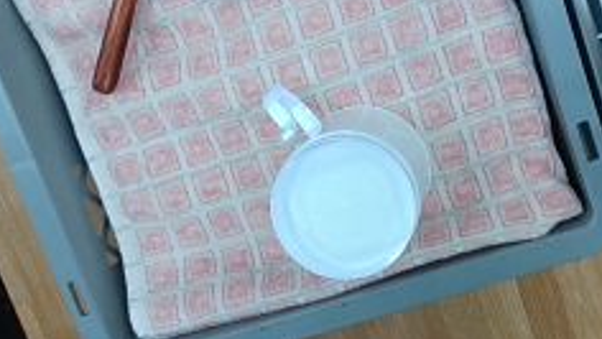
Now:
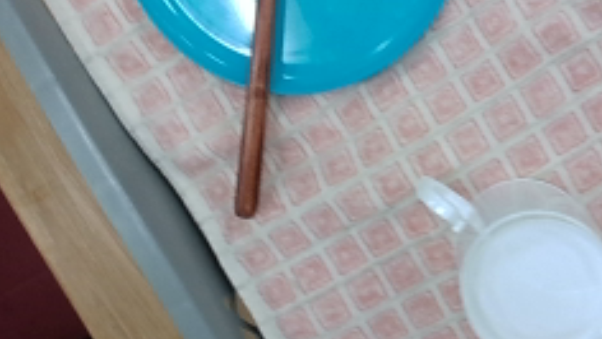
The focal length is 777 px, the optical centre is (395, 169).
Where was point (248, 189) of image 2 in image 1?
[108, 66]
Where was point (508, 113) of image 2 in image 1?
[373, 41]
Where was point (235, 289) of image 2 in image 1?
[87, 161]
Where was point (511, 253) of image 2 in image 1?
[327, 168]
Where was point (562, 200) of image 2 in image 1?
[402, 132]
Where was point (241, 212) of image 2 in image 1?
[98, 87]
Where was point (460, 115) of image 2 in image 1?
[327, 34]
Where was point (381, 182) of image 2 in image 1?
[240, 83]
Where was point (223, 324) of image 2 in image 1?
[66, 191]
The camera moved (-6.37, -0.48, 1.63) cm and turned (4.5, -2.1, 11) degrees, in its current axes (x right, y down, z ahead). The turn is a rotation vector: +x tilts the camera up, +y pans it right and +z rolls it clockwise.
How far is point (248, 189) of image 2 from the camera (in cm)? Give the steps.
Same point in image 1: (108, 66)
Lens distortion: small
With the camera's turn undone = (108, 66) rotated by (-4.5, 2.1, -11) degrees = (133, 181)
Shift in x = 133 - 248 = -115 px
Pixels from centre = 133 - 395 = -262 px
Depth = (focal length · move right - pixels from centre · move ahead) / shift = (777 · (-6.37) - (-262) · 1.63) / (-115) = (-4949.49 - (-427.06)) / (-115) = -4522.43 / (-115) = 39.3 cm
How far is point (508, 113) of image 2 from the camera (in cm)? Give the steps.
Same point in image 1: (373, 41)
Lens distortion: small
With the camera's turn undone = (373, 41) rotated by (-4.5, 2.1, -11) degrees = (383, 106)
Shift in x = 383 - 508 = -125 px
Pixels from centre = 383 - 395 = -12 px
Depth = (focal length · move right - pixels from centre · move ahead) / shift = (777 · (-6.37) - (-12) · 1.63) / (-125) = (-4949.49 - (-19.56)) / (-125) = -4929.93 / (-125) = 39.4 cm
